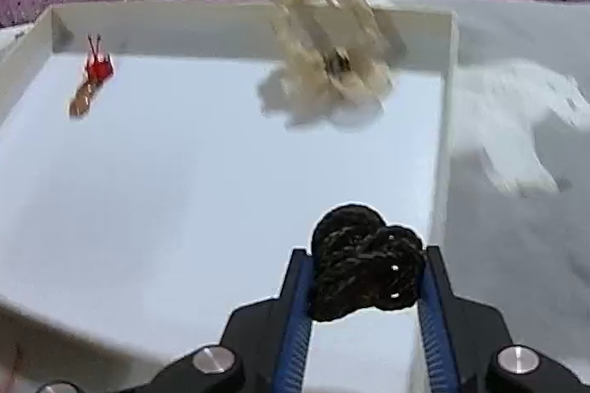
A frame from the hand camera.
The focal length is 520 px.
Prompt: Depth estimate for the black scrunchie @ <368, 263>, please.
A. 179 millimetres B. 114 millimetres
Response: B

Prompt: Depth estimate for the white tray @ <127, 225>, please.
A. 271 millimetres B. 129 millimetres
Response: A

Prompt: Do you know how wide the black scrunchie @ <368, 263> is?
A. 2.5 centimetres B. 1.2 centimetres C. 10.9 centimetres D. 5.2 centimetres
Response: A

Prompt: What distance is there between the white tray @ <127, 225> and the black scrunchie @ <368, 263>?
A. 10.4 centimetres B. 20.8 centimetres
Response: B

